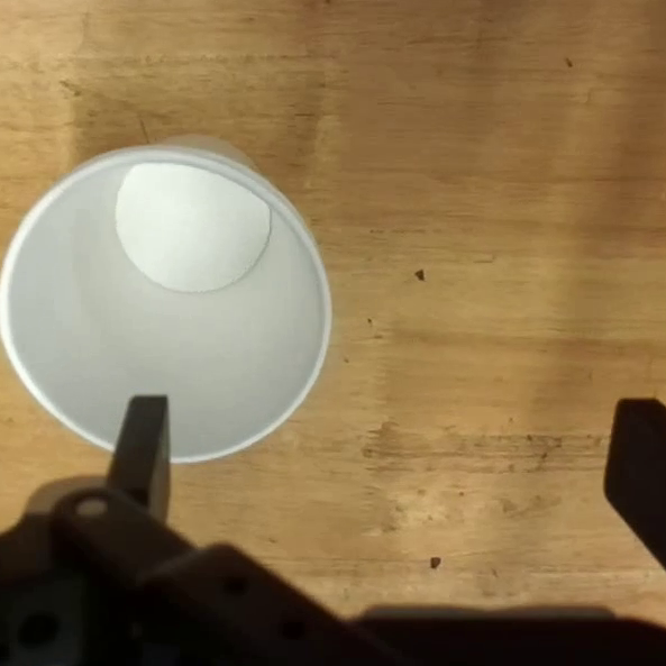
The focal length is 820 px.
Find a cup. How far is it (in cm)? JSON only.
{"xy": [166, 300], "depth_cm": 31.9}
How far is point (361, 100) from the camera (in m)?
0.310
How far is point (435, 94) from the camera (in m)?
0.308
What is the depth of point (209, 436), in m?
0.242
